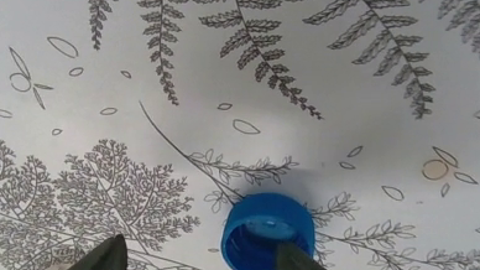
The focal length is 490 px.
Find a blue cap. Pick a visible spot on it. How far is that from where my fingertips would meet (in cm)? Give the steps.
Where the fingertips would meet: at (199, 250), depth ≈ 14.9 cm
Blue cap: at (265, 221), depth ≈ 15.7 cm
Forward = object depth − fingertip depth = 15.7 − 14.9 = 0.8 cm
Right of the fingertips ≈ 2.1 cm
Down from the fingertips ≈ -0.8 cm
Total distance = √(forward² + right² + down²) = √(0.8² + 2.1² + (-0.8)²) = 2.4 cm
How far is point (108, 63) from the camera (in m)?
0.14
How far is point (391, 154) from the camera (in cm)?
14.6
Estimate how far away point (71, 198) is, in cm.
18.0
